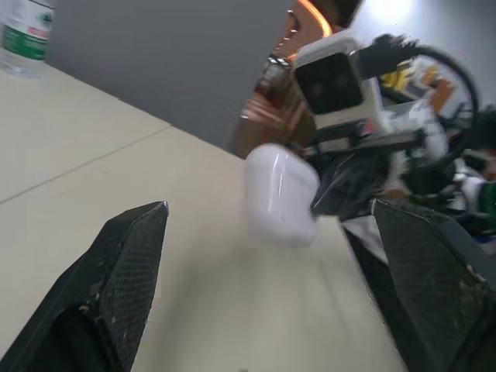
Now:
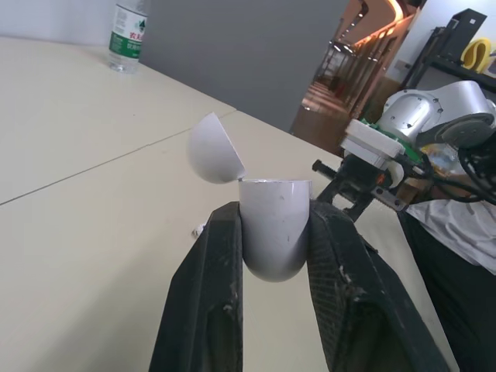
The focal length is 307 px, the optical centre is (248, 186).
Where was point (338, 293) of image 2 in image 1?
on the gripper
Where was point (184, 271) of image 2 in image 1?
on the gripper
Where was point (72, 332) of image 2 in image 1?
out of view
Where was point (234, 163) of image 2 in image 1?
moved
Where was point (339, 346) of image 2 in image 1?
on the gripper
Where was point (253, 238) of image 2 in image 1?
moved
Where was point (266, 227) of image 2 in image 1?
moved
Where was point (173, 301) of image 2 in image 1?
on the gripper
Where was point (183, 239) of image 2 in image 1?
hidden
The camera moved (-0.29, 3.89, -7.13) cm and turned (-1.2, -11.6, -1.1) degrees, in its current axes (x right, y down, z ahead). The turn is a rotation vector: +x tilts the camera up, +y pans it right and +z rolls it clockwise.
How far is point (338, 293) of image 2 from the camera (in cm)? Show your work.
Same point in image 1: it moves with the camera, so can't triangulate
Depth by eye ≈ 6.3 cm
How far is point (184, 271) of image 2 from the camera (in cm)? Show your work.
Same point in image 1: it moves with the camera, so can't triangulate
Depth by eye ≈ 6.7 cm
